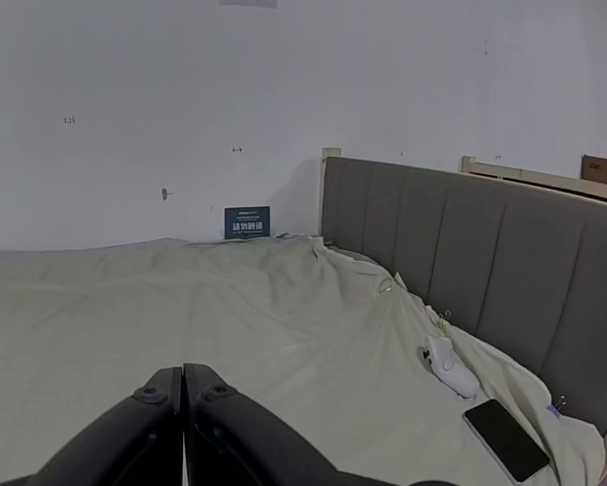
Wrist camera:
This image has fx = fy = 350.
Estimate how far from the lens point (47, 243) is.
1042 mm

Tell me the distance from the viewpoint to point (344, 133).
1394 mm

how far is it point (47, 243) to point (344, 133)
1241 mm

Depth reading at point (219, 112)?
1179 mm

